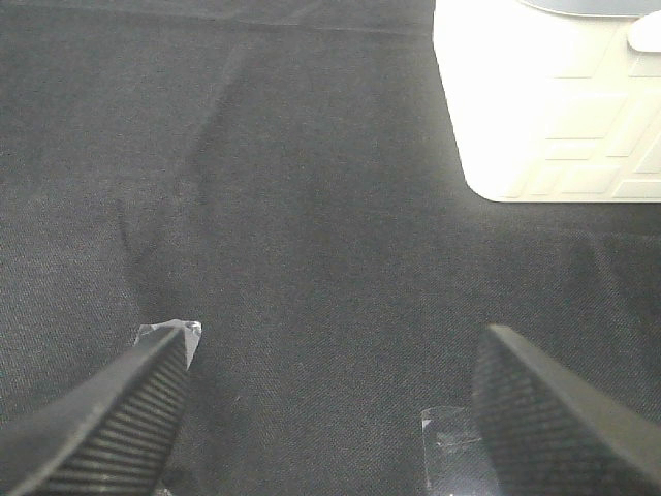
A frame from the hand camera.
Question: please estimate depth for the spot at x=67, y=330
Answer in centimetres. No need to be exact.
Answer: 34 cm

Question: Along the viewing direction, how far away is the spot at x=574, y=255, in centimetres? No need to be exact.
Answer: 40 cm

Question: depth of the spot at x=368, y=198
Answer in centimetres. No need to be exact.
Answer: 43 cm

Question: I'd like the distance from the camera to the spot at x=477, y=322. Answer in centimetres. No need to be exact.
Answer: 36 cm

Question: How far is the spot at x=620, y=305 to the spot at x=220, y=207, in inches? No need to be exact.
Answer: 12 in

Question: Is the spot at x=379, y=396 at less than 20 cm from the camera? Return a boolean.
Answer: False

